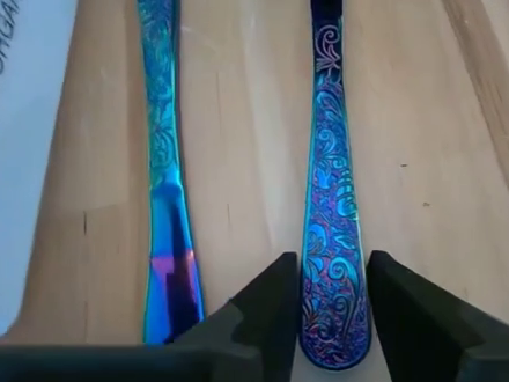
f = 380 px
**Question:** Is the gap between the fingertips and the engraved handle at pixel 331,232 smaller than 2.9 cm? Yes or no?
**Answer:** Yes.

